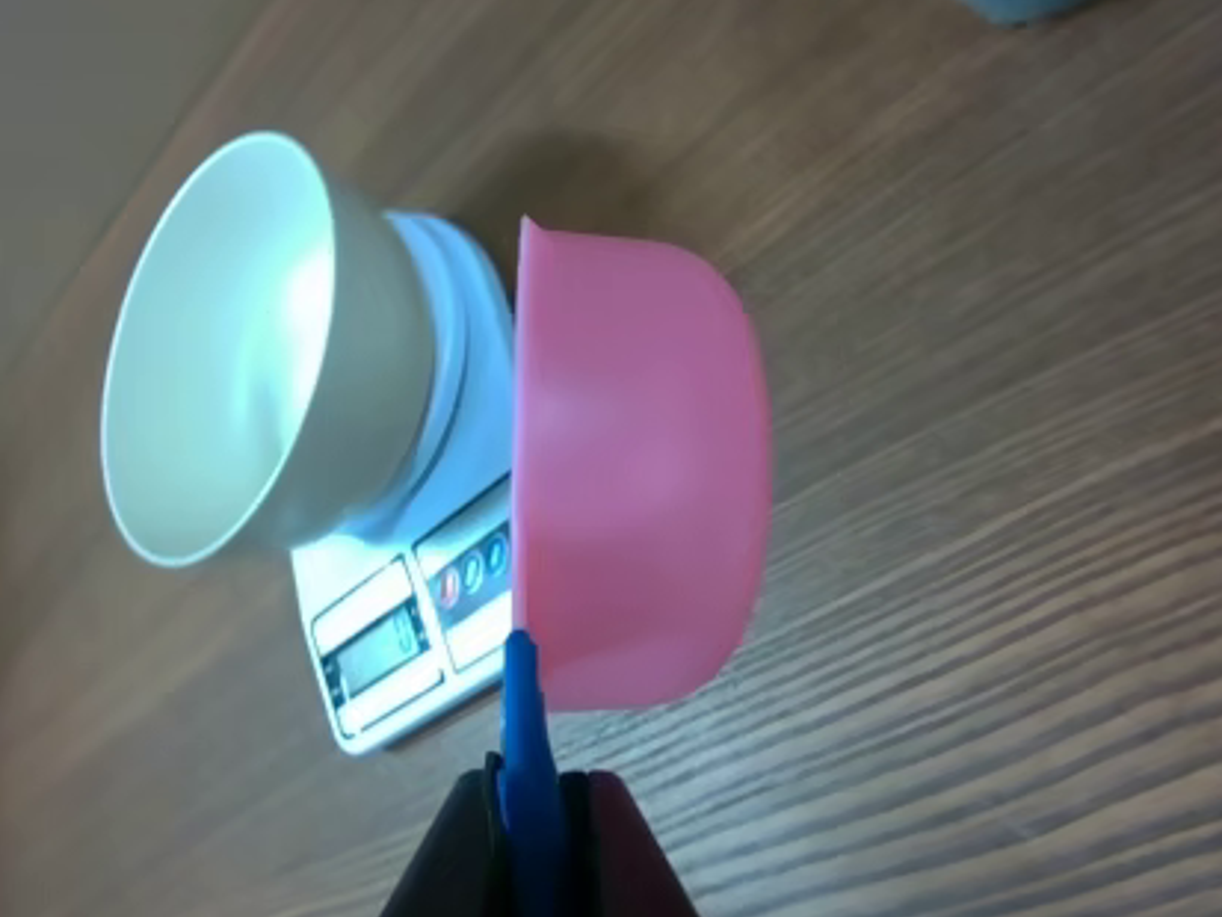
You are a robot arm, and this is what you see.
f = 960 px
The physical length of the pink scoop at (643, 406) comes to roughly 0.07 m.
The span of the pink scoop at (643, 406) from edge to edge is 0.03 m.
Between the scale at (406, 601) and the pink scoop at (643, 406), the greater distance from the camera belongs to the scale.
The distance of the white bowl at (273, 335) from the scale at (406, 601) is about 0.14 m.
